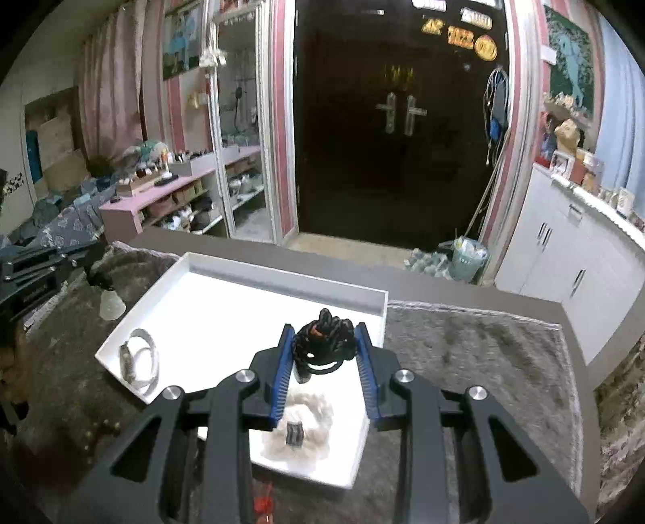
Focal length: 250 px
Prompt: Compute the depth difference, the watch at (136, 358) minus the white fluffy scrunchie at (300, 427). Give it in cm. Just the number.
Response: 5.6

Prompt: Q: distance between the point at (217, 223) and the white fluffy scrunchie at (300, 427)? Give it in cm. Just the number.
Response: 177.4

Prompt: If I'm looking through this camera, how far away is the point at (250, 181)? Give it in cm. Just the number.
Response: 208.8

Prompt: Does the tray at (281, 288) fall at a range of less than 90 cm from the camera?
Response: yes

Prompt: Quick one: depth of the point at (217, 223)? Give it in cm. Just the number.
Response: 172.1

Prompt: Camera distance of the point at (202, 316)? Give it in cm. Just the number.
Response: 31.8

